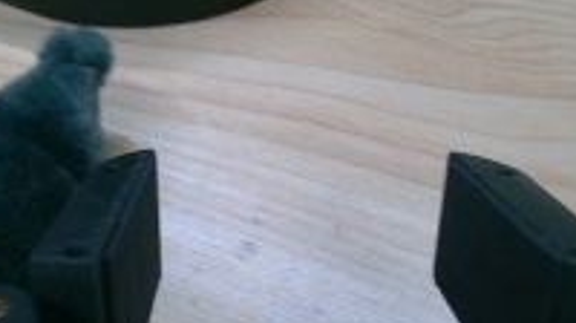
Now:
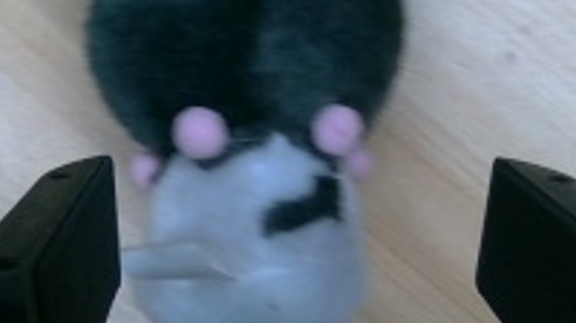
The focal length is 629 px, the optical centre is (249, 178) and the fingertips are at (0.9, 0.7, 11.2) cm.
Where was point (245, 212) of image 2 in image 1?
out of view
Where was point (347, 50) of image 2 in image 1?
out of view
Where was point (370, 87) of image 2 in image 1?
[5, 256]
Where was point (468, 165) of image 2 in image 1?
out of view
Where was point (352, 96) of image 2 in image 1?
out of view
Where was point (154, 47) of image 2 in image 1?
out of view
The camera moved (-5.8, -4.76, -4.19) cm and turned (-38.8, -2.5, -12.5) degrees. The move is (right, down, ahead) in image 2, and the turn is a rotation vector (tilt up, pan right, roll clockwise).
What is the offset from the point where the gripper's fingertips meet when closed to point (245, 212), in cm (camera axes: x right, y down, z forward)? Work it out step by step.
In image 1: out of view, so can't triangulate
Depth ≈ 12.3 cm
Right of the camera = (x - centre x) × depth / focal length = (245 - 249) × 12.3 / 629 = -0.1 cm
Down from the camera = (y - centre y) × depth / focal length = (212 - 178) × 12.3 / 629 = 0.7 cm
From the fingertips = (right, down, depth) - fingertips = (-0.1, 0.7, 12.3) - (0.9, 0.7, 11.2) = (-1.0, 0.0, 1.1) cm
Between the fingers? maybe
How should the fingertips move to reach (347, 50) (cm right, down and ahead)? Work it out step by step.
In image 1: out of view, so can't triangulate
Depth ≈ 12.9 cm
Right of the camera = (x - centre x) × depth / focal length = (347 - 249) × 12.9 / 629 = 2.0 cm
Down from the camera = (y - centre y) × depth / focal length = (50 - 178) × 12.9 / 629 = -2.6 cm
From the fingertips = (right, down, depth) - fingertips = (2.0, -2.6, 12.9) - (0.9, 0.7, 11.2) = (1.1, -3.3, 1.7) cm
Between the fingers? no
